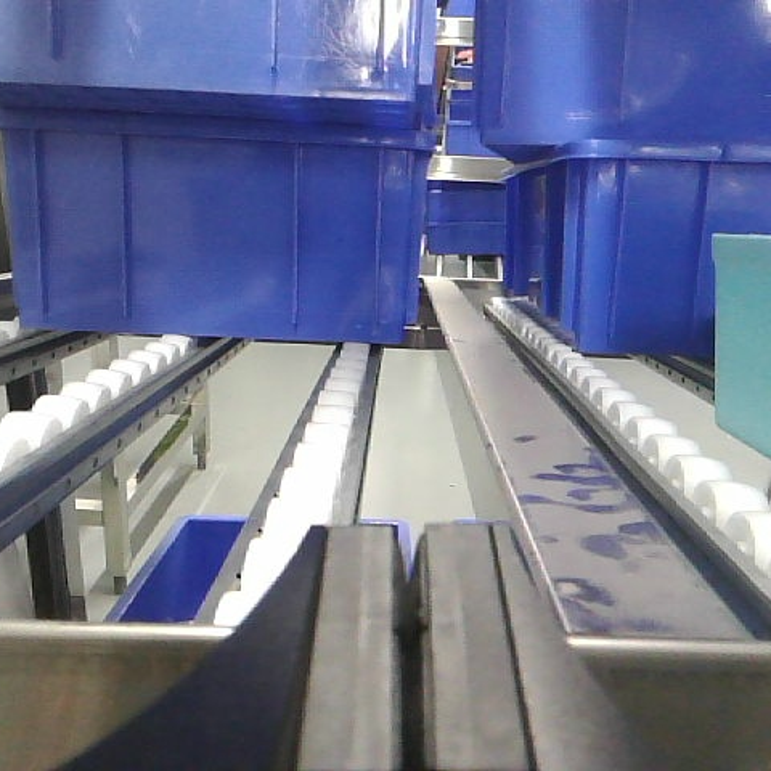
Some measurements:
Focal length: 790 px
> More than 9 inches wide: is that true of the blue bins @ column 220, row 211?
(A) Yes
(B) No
(B) No
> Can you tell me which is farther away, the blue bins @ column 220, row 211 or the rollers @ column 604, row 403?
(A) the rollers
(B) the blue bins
(B) the blue bins
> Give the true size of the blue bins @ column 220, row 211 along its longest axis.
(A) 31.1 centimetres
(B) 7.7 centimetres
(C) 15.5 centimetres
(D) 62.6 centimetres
(A) 31.1 centimetres
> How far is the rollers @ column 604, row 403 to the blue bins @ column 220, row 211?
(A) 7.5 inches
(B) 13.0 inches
(B) 13.0 inches
